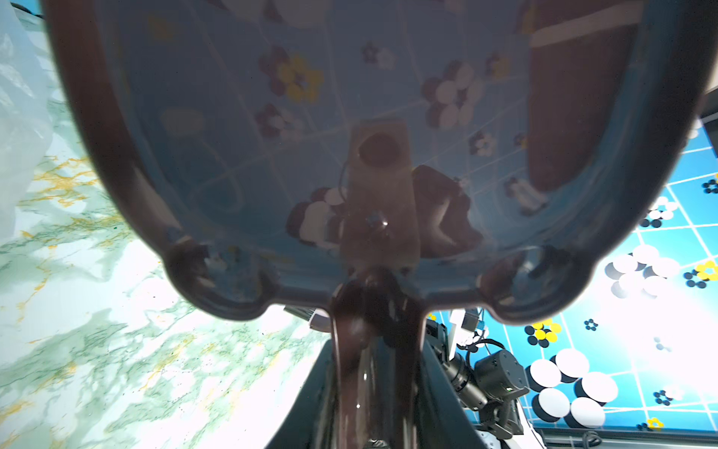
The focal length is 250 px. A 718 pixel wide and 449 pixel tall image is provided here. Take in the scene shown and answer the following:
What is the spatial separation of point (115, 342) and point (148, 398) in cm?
7.6

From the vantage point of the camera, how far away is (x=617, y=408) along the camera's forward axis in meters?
0.681

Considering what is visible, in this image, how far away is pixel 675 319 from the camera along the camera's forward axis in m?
0.611

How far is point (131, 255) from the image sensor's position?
0.360m

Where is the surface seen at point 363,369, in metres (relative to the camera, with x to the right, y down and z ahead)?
(0.002, 0.040, 0.077)

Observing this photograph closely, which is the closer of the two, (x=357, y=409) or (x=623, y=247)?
(x=357, y=409)

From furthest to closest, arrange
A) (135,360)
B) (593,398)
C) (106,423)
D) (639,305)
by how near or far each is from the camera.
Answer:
(593,398) > (639,305) > (135,360) > (106,423)

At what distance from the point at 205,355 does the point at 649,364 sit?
1.037 m

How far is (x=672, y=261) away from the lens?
60.7cm

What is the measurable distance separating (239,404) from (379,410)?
1.551 feet

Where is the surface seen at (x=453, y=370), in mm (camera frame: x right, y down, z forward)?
(170, 239, 453)

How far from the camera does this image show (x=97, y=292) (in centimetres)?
32.6

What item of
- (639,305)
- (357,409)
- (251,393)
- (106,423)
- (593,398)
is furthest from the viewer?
(593,398)

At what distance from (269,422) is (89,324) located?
0.302 meters

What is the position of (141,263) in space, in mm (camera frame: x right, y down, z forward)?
(-292, 48, 367)

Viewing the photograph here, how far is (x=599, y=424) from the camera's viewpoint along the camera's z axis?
701 mm

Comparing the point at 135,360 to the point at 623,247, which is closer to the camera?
the point at 135,360

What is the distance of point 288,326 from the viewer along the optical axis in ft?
1.813

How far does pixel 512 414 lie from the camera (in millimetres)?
457

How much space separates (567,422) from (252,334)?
915 millimetres

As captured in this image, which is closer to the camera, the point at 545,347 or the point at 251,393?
the point at 251,393

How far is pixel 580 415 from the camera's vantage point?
723 mm

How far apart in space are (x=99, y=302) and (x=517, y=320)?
0.435 meters
